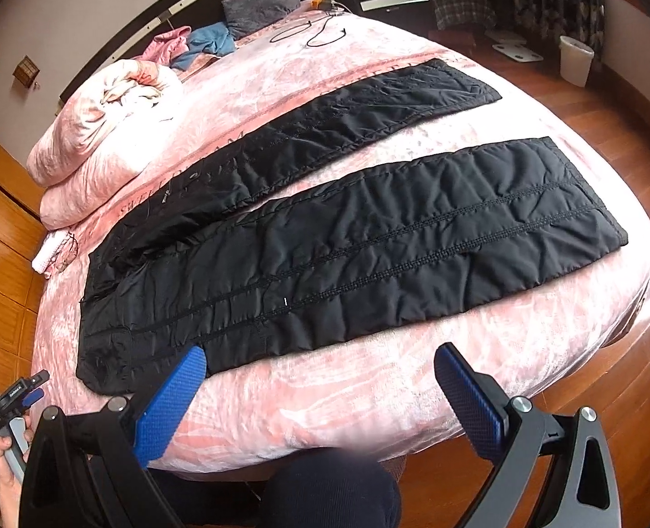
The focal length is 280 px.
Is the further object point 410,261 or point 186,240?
point 186,240

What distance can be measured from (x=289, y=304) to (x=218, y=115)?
0.61 m

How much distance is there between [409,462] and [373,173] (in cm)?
65.6

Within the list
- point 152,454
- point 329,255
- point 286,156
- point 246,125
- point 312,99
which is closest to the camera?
point 152,454

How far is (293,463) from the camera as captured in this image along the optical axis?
0.23 m

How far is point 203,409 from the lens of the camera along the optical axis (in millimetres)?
265

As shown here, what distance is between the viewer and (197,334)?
31.4cm

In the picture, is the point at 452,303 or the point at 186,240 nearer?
the point at 452,303

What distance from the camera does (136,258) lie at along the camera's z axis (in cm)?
41.1

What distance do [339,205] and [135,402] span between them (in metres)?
0.29

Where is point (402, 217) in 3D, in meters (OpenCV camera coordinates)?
(0.082, -0.049, 0.287)

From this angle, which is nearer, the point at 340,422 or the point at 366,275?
the point at 340,422

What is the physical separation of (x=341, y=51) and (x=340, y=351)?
0.75 metres

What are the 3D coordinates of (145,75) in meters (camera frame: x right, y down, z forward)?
(-0.630, -0.670, 0.659)

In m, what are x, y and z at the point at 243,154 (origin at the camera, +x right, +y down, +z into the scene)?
(-0.139, -0.189, 0.442)

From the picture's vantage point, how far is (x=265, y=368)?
0.27 meters

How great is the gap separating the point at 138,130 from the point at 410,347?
0.94 meters

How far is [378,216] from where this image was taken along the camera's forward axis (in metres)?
0.30

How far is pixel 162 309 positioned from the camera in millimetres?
354

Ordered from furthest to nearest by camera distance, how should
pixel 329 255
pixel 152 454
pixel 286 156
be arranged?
pixel 286 156 > pixel 329 255 > pixel 152 454

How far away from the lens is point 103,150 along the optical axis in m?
0.59

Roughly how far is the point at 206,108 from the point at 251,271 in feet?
2.23

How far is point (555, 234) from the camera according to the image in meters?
0.21
